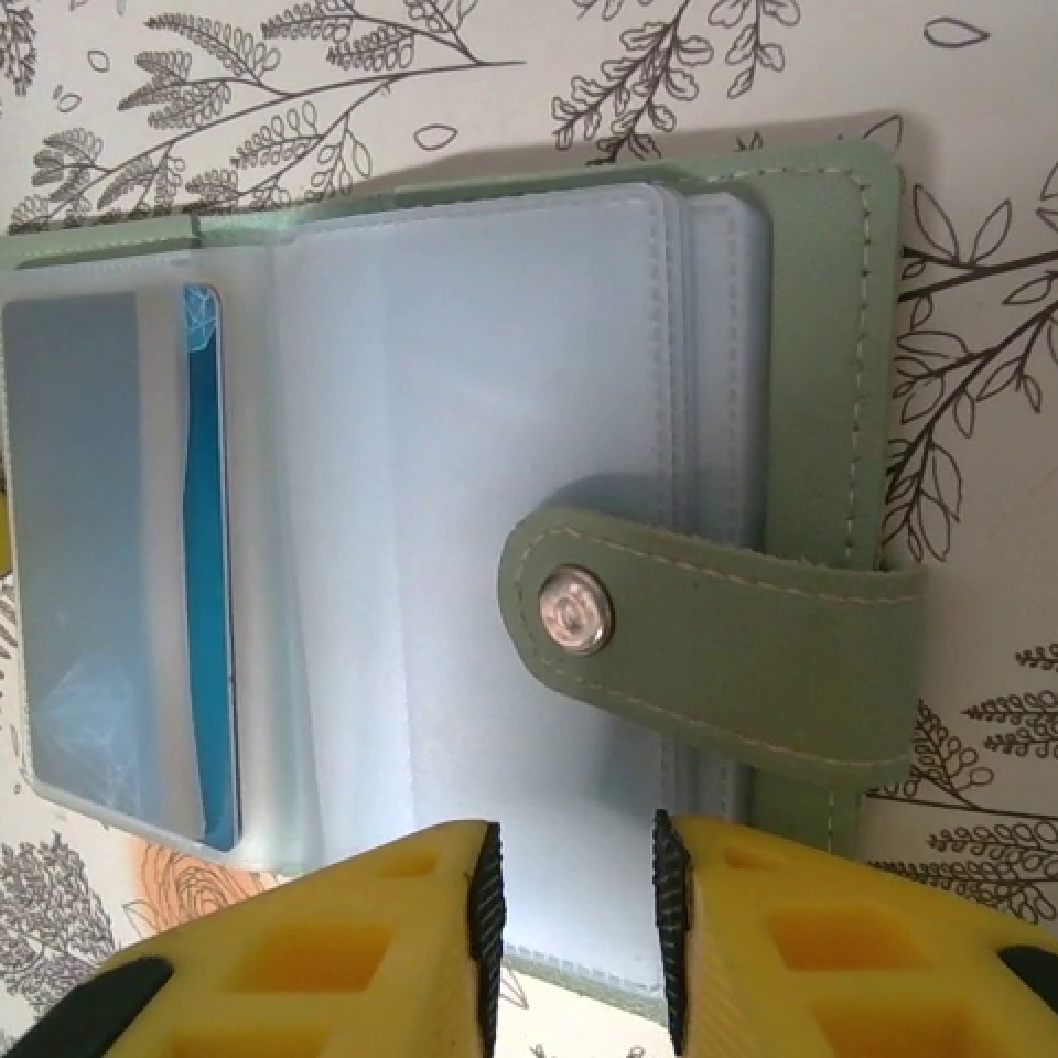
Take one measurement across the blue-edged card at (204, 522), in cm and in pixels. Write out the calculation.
Real span: about 8.6 cm
Opposite edges: (196, 285), (216, 846)
Span in the image = sqrt((216 - 196)^2 + (846 - 285)^2) = 561 px
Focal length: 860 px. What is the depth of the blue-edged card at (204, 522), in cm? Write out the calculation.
Depth = focal length * real span / span in the image = 860 * 8.6 / 561 = 13.2 cm
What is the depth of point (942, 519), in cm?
8.8
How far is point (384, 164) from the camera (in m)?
0.11
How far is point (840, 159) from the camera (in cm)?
8.6
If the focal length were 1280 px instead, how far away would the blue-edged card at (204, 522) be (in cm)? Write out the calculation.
Depth = focal length * real span / span in the image = 1280 * 8.6 / 561 = 19.6 cm
